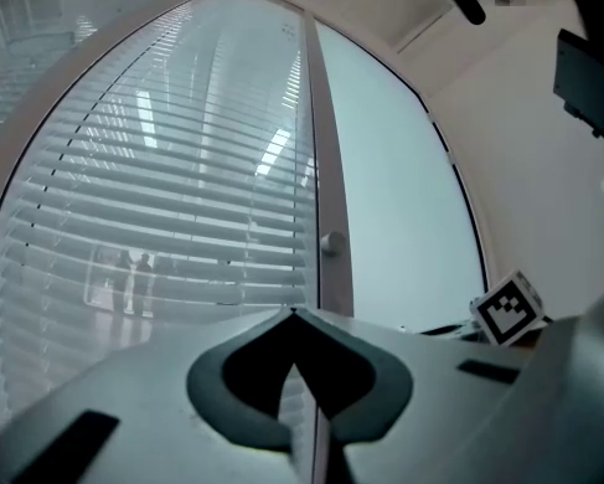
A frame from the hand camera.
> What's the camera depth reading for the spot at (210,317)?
~17.3 cm
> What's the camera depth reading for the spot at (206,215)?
~19.1 cm
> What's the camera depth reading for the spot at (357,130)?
~41.2 cm
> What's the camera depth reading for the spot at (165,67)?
~17.6 cm
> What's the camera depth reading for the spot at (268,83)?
~27.0 cm
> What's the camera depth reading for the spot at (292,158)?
~25.7 cm
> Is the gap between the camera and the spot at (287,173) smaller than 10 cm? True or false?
false
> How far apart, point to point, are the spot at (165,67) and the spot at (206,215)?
~26.6 cm
